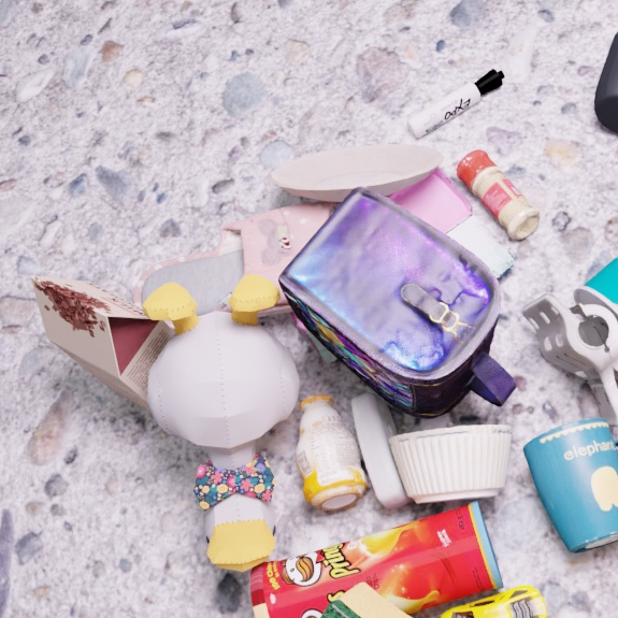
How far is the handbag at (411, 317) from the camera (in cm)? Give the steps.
Edge pixels: (314, 233), (507, 398)
Physical span parallel to the image plane ≈ 23.4 cm
Span in the image = √((507 - 314)² + (398 - 233)²) = 254 px
Focal length ≈ 990 px
Depth = focal length · physical span / span in the image = 990 · 23.4 / 254 = 91.2 cm
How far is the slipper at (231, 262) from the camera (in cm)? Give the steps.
Edge pixels: (134, 292), (332, 210)
Physical span parallel to the image plane ≈ 22.4 cm
Span in the image = √((332 - 134)² + (292 - 210)²) = 214 px
Depth = focal length · physical span / span in the image = 990 · 22.4 / 214 = 103.6 cm
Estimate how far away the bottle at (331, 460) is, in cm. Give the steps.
Edge pixels: (312, 395), (341, 509)
Physical span parallel to the image plane ≈ 11.5 cm
Span in the image = √((341 - 312)² + (509 - 395)²) = 118 px
Depth = focal length · physical span / span in the image = 990 · 11.5 / 118 = 96.5 cm
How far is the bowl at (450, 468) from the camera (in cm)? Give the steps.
Edge pixels: (391, 452), (510, 443)
Physical span parallel to the image plane ≈ 11.0 cm
Span in the image = √((510 - 391)² + (452 - 443)²) = 119 px
Depth = focal length · physical span / span in the image = 990 · 11.0 / 119 = 91.5 cm
